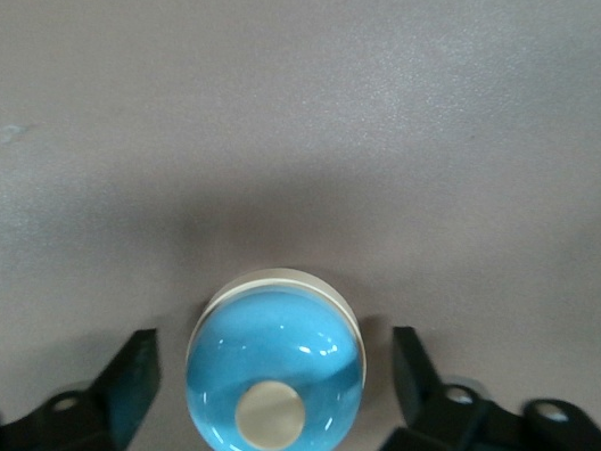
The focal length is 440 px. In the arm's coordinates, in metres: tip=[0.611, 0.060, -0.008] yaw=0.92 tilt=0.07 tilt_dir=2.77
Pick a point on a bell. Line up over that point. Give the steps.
Bell: pixel (276, 360)
Spot straight below the gripper: (275, 339)
Error right in the image ≈ 0.004 m
Error up in the image ≈ 0.011 m, ignoring height (the point only appears below the landing spot because of the viewpoint)
Image right, in the arm's axes = (cos(yaw), sin(yaw)) = (cos(0.92), sin(0.92)) = (0.606, 0.796)
Image up, in the arm's axes = (-sin(yaw), cos(yaw)) = (-0.796, 0.606)
Move = error right · image right + error up · image up = 0.004 · (0.606, 0.796) + 0.011 · (-0.796, 0.606) = (-0.006, 0.010) m
Goal = tip + move = (0.611, 0.060) + (-0.006, 0.010) = (0.605, 0.070) m
Distance to move = √((-0.006)² + 0.010²) = 0.012 m
Lined up to begin with (within 0.02 m)? 0.012 < 0.02, so yes
